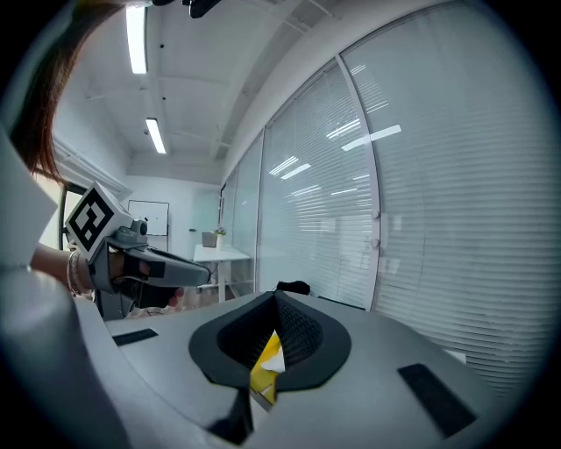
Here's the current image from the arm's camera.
- How far into the scene is pixel 359,274, counting from the camera?
- 0.48 m.
- What's the depth to pixel 348,216?
- 0.55 m.
- please estimate depth for pixel 205,250
- 1.70 m.
- How far does the camera sit from pixel 254,147?
- 1.68 m.
- How far does pixel 254,147 sit from pixel 205,250?
- 1.59 m.
- What's the depth to pixel 255,162?
- 1.57 m.
- What is the distance between the camera and pixel 283,158?
- 1.03 m.
